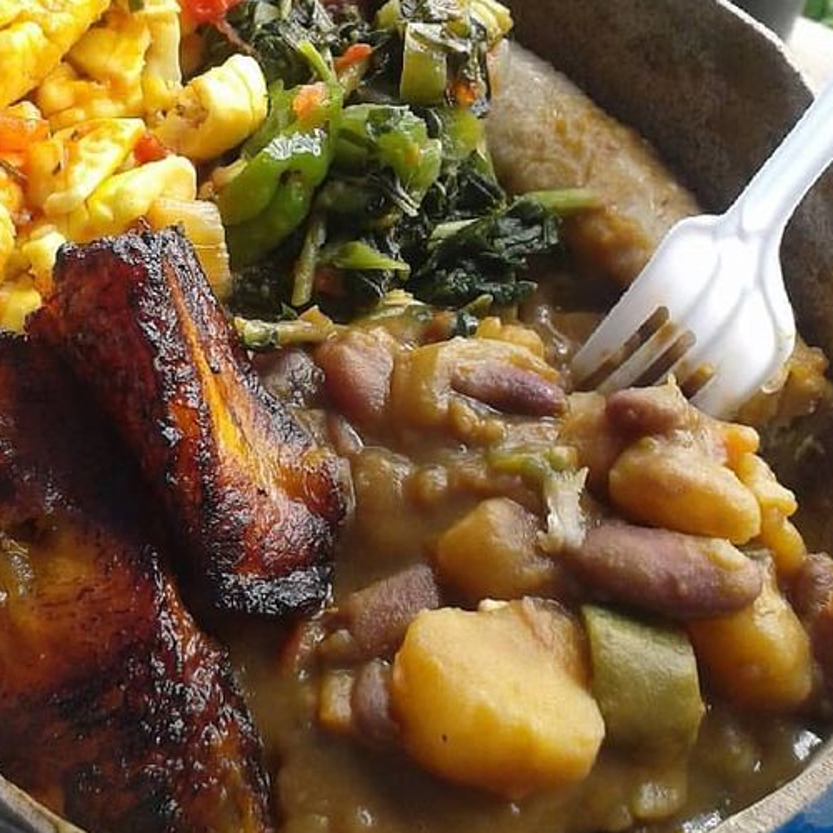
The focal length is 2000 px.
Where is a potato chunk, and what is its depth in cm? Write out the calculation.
Pixel: (497, 698)
Edges: (399, 650), (600, 745)
Apparent span = √((600 - 399)² + (745 - 650)²) = 222 px
Actual span ≈ 2.8 cm
Depth = focal length × actual span / apparent span = 2000 × 2.8 / 222 = 25.2 cm
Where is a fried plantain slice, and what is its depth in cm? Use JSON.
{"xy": [45, 603], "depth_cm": 25.3}
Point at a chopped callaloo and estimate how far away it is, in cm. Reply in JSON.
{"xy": [369, 105], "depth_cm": 31.7}
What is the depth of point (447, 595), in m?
0.265
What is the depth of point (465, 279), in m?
0.318
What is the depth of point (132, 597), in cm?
25.0
